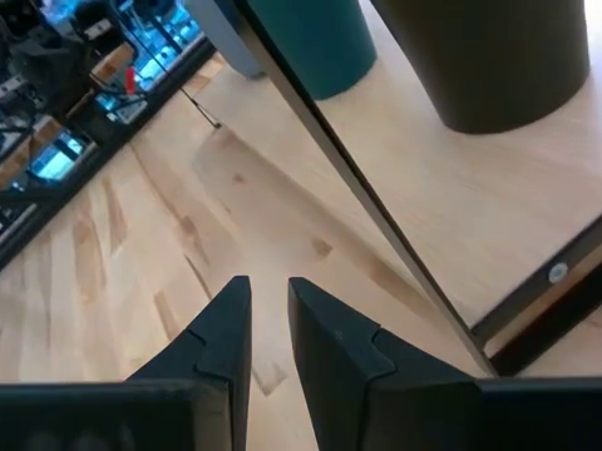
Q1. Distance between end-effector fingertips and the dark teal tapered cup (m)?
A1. Around 0.19 m, I'd say.

